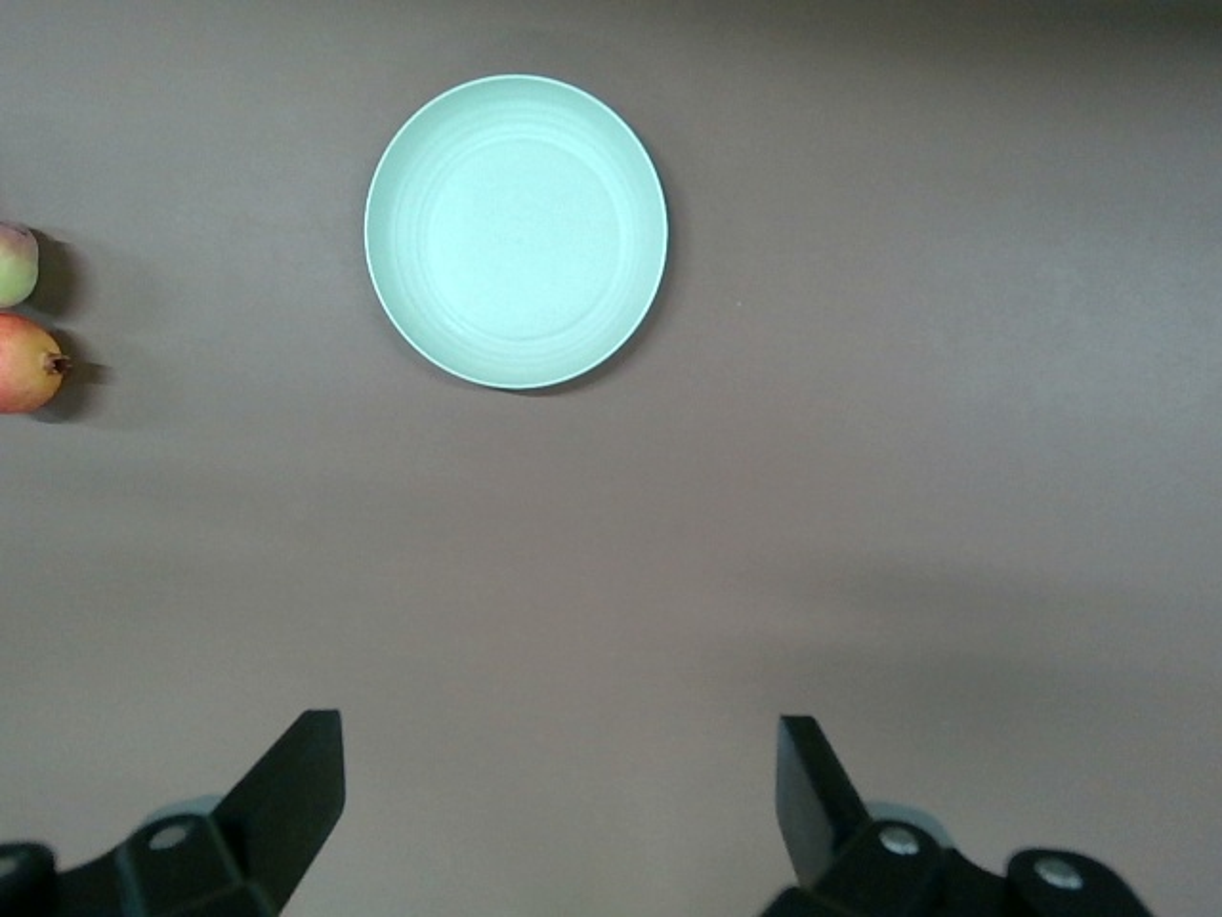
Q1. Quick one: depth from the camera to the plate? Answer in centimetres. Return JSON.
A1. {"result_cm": 56.8}

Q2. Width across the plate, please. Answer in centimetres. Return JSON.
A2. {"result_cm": 23.0}

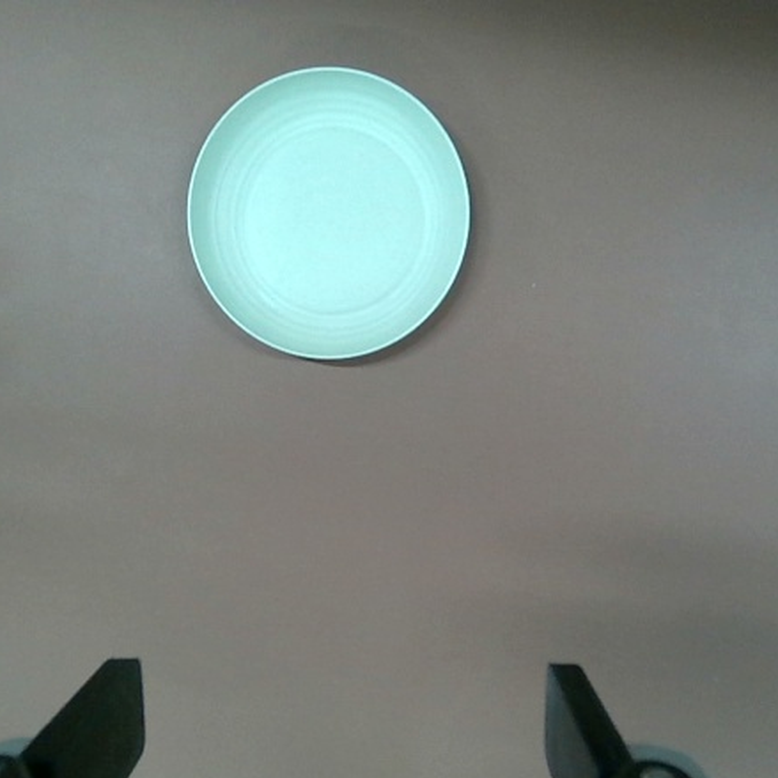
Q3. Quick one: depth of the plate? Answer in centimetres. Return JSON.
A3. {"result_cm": 56.7}

